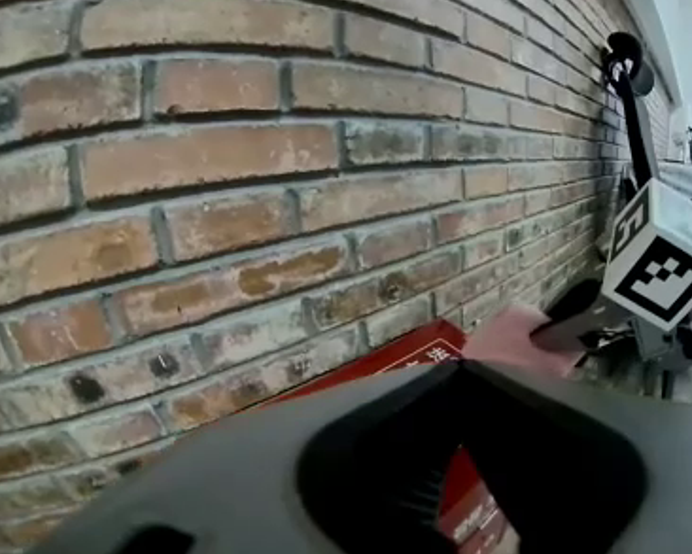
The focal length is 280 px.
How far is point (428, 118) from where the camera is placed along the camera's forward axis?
1.035 ft

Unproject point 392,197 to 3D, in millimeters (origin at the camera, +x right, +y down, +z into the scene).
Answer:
(53, -95, 334)

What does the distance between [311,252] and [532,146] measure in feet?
1.494

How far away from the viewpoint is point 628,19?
479mm

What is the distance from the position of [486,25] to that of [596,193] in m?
0.712

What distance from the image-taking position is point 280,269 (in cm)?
30.8

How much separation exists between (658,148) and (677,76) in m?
0.617

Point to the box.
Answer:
(411,360)

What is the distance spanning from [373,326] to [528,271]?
15.71 inches

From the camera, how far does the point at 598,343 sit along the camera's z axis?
0.186m

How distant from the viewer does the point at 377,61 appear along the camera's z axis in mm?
264

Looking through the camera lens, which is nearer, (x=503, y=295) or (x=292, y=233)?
(x=292, y=233)

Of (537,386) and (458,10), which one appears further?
(458,10)

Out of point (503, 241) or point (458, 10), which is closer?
point (458, 10)

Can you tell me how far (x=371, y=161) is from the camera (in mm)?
307

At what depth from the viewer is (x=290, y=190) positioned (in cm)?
28.3

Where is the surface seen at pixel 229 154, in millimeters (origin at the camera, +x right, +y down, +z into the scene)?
(-109, -104, 249)

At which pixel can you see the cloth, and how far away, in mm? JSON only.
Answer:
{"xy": [503, 337], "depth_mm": 277}

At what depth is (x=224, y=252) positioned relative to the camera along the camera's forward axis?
27.7 cm
